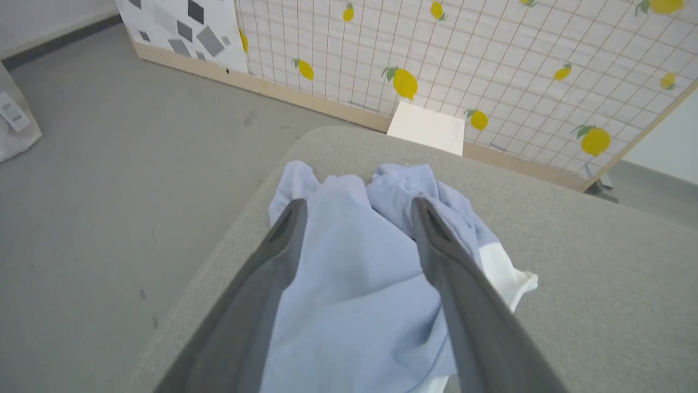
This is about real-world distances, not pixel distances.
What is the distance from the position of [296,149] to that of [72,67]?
1.270m

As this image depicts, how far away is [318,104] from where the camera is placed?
945 millimetres

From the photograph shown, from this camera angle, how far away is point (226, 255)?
270 mm

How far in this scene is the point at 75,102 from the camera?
0.895 meters

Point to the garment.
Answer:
[354,284]

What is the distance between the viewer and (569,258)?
11.37 inches

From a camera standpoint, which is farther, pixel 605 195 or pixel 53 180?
pixel 605 195

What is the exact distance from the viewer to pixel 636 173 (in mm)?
905

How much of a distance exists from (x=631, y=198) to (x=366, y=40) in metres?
1.022

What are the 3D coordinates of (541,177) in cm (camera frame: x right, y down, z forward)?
(62.3, -3.0, 84.9)

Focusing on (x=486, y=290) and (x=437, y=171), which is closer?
(x=486, y=290)

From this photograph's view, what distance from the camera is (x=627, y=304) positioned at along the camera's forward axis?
26.0 cm

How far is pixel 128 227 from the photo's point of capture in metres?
0.638

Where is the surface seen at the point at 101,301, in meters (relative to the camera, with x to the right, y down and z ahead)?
(-0.503, 0.236, 0.530)

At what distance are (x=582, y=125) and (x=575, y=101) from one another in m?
0.081

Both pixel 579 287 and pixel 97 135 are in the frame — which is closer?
pixel 579 287

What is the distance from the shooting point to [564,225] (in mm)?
321

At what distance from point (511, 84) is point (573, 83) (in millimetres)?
138
